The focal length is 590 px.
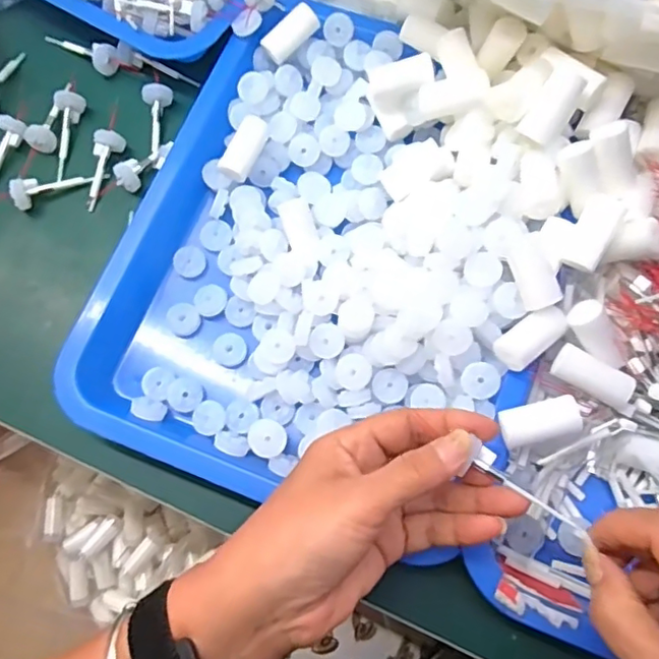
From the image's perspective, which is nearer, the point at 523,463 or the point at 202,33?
the point at 523,463

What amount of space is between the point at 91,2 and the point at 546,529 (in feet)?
1.544

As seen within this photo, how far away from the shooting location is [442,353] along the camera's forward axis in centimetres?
33.3

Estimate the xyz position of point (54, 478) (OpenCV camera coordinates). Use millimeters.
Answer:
(-314, 170, 671)

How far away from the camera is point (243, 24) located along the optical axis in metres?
0.407

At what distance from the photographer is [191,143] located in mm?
393

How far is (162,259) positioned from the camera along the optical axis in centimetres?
38.8

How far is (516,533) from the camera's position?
33.5cm

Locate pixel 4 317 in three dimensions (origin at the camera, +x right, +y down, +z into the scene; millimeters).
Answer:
(-214, -8, 388)

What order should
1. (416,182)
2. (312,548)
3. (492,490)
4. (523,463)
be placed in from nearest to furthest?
(312,548) → (492,490) → (523,463) → (416,182)

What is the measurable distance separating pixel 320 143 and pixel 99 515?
0.487m

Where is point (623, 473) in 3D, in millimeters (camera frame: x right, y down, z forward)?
(172, 84, 343)

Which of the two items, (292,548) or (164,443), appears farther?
(164,443)

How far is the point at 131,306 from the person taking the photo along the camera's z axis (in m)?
0.375

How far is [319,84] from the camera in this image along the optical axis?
41.4 cm

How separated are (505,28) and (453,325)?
0.185m

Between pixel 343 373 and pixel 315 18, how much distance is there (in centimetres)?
24.9

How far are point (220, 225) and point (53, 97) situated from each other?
6.54 inches

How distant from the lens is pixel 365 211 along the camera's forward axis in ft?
1.255

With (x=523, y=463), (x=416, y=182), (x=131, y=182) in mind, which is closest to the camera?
(x=523, y=463)

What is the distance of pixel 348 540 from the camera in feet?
0.800

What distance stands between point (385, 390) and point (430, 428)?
2.67 inches

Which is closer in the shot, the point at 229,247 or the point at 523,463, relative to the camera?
the point at 523,463
